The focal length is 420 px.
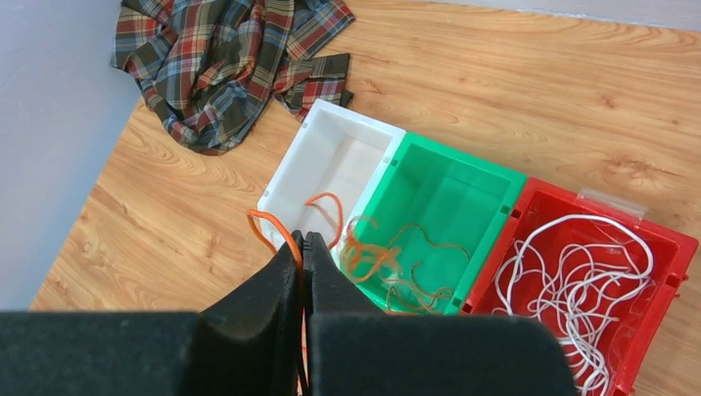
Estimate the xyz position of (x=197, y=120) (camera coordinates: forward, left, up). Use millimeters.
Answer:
(623, 233, 118)

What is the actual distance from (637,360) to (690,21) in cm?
32.1

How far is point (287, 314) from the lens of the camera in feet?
0.266

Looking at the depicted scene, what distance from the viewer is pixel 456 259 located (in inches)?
17.50

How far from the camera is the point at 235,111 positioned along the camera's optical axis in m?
0.603

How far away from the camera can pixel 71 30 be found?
0.654m

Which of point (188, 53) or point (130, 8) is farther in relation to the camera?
point (130, 8)

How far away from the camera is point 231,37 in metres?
0.625

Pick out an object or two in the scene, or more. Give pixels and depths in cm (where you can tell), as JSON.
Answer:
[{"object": "red bin", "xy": [672, 238], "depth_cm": 31.5}, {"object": "green bin", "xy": [460, 154], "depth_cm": 39.4}, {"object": "thin orange cable", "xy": [293, 245]}]

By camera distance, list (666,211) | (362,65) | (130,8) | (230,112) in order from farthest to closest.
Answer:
(130,8), (230,112), (362,65), (666,211)

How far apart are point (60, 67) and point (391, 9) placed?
546 millimetres

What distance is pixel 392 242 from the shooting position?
469mm

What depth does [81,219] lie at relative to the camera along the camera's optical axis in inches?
28.35

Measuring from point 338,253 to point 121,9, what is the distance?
2.030 feet

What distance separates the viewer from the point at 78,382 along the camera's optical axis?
0.030 metres

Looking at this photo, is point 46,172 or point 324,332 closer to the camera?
point 324,332

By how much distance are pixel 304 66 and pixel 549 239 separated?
15.05 inches

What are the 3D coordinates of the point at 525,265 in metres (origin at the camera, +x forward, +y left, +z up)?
(0.403, -0.162, -0.063)
